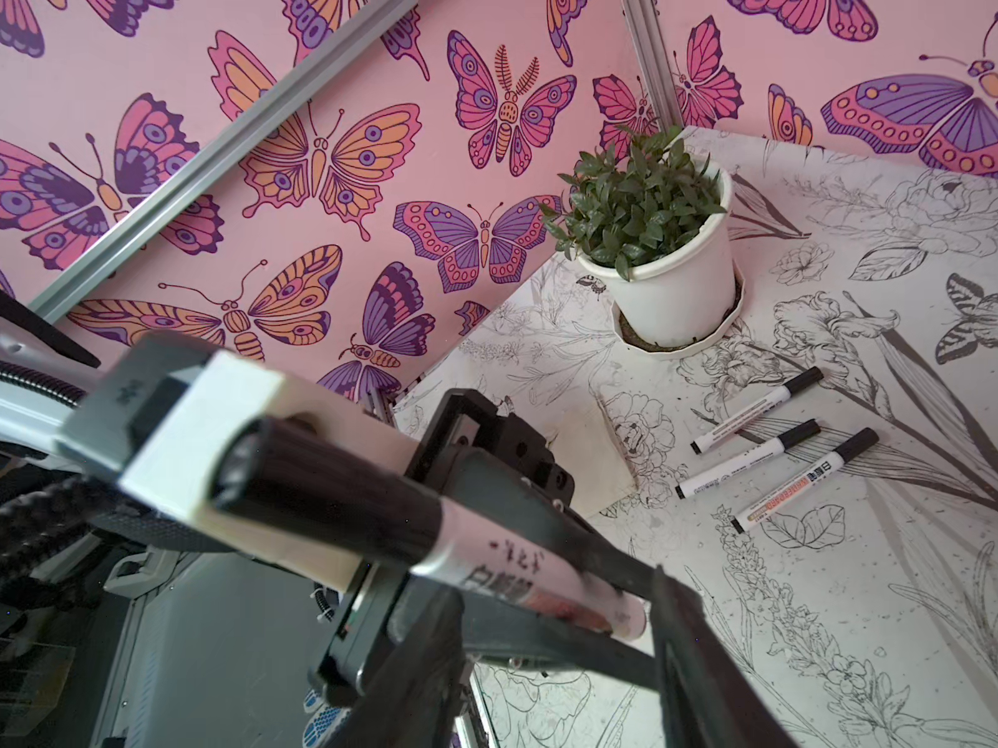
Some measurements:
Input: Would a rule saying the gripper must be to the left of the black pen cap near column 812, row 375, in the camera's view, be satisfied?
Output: yes
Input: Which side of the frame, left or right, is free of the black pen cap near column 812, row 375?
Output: left
